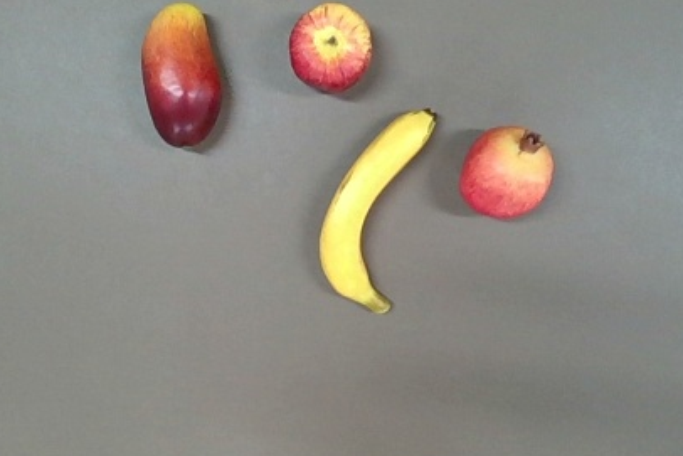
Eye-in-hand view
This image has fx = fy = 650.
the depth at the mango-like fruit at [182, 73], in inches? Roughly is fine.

22 in.

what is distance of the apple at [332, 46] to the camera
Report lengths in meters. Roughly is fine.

Looks like 0.53 m.

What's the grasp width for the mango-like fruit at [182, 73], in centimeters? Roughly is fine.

Best guess: 7 cm.

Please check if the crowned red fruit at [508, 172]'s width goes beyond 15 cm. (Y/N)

N

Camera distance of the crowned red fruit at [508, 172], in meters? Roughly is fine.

The crowned red fruit at [508, 172] sits about 0.54 m away.

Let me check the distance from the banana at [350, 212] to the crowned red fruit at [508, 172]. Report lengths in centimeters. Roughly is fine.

Estimated: 14 cm.

